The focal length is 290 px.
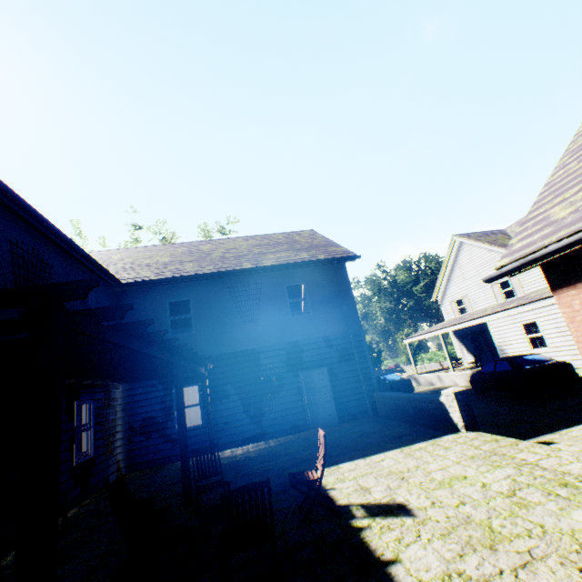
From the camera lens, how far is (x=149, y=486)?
25.9 feet

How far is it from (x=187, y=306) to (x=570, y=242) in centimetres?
2022

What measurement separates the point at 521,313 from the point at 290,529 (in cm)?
1737

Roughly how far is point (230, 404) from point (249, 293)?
4550mm

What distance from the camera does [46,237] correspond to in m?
7.67

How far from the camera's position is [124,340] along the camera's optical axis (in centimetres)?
379

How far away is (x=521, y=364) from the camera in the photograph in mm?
11977

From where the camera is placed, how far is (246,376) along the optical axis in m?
11.6

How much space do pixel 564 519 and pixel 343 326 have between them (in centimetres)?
971

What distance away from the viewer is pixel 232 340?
39.4 ft

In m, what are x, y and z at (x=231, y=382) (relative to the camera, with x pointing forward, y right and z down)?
(11.50, -2.35, 3.61)

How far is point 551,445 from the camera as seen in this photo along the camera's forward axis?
6.39 meters

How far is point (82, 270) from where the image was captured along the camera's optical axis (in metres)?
9.38

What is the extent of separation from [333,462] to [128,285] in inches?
389

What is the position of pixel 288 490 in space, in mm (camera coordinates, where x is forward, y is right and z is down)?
(5711, -45, 3917)

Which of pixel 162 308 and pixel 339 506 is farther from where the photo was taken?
pixel 162 308

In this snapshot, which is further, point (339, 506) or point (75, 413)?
point (75, 413)

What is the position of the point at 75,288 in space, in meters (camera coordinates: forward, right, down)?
(2.44, -1.81, -0.02)

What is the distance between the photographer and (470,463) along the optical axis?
5.29 meters

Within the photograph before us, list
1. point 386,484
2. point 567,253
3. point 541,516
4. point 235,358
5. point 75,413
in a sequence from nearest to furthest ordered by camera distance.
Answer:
point 541,516
point 567,253
point 386,484
point 75,413
point 235,358

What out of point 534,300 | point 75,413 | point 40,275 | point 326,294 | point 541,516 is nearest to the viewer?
point 541,516

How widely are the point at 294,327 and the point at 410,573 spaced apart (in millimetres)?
9754
